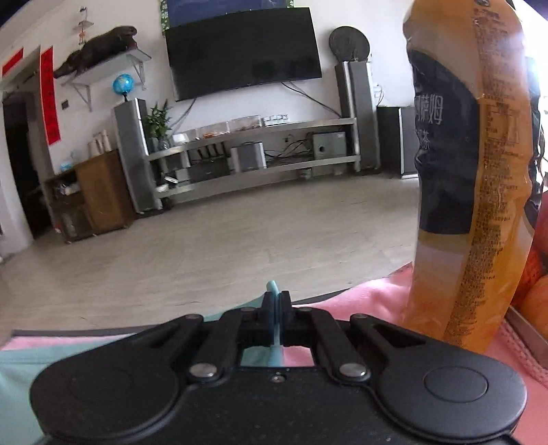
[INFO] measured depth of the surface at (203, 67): 1.57 m
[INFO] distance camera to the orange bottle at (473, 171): 0.09 m
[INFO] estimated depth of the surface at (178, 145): 1.74 m
